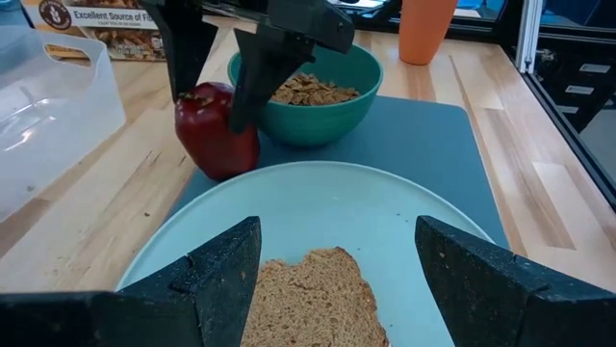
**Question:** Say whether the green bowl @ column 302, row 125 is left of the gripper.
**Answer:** yes

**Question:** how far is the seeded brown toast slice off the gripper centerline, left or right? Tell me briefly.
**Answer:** Around 0.9 cm left.

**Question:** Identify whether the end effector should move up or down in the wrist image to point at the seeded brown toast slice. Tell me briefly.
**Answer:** Down from the camera's view.

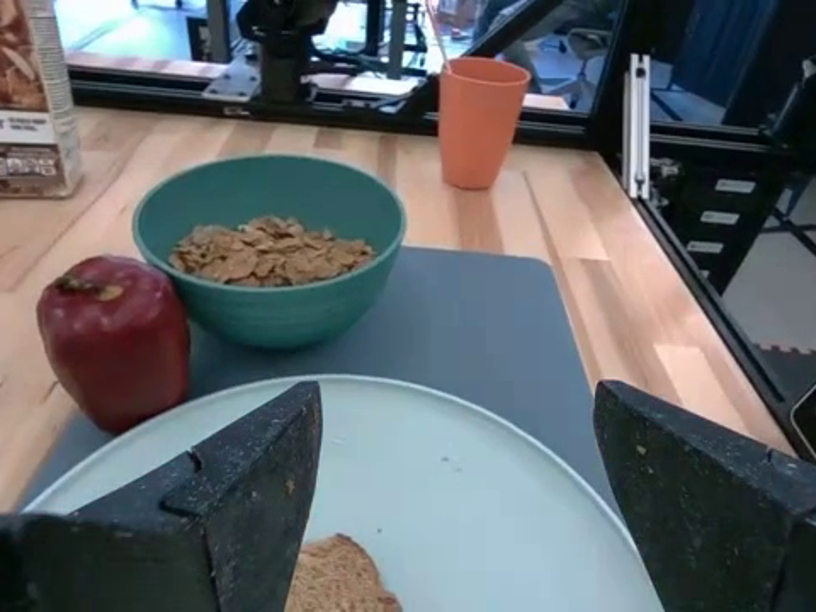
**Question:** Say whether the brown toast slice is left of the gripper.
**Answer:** yes

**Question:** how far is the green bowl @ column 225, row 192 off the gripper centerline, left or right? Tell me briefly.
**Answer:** Around 13.2 cm left.

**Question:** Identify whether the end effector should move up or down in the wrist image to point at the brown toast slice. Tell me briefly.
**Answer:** Down from the camera's view.

